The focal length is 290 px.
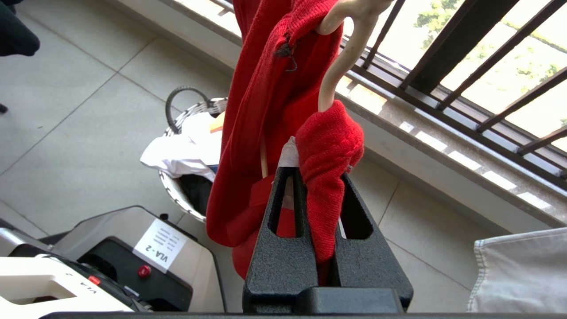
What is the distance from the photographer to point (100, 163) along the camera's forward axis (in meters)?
0.987

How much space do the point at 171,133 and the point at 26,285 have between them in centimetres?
43.1

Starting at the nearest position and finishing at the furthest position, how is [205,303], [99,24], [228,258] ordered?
[205,303] < [228,258] < [99,24]

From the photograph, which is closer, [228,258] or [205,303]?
[205,303]

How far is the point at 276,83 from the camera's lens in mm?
131

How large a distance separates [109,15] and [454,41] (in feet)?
4.403

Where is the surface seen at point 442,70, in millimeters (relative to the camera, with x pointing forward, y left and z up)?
(741, -414, 238)

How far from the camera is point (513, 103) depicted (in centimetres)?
68.2

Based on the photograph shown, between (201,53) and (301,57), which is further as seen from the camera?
(201,53)

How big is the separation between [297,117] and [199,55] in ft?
3.641

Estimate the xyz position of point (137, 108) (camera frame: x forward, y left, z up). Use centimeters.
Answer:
(107.3, 55.7, 19.8)

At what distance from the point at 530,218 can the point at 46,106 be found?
5.391ft

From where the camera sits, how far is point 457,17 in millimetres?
614

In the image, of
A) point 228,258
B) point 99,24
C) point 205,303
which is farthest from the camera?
point 99,24

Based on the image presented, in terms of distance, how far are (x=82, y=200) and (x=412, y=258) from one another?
43.22 inches

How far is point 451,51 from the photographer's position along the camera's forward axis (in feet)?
2.253

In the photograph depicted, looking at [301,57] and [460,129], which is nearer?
[301,57]

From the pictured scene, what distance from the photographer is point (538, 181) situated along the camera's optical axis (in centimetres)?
75.7

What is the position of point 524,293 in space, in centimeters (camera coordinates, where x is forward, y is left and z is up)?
(45.3, -38.7, -21.4)

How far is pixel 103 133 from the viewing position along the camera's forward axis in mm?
1029

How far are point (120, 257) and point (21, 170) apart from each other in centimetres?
61.0

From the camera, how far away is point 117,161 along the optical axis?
995mm

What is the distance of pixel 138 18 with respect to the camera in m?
1.171
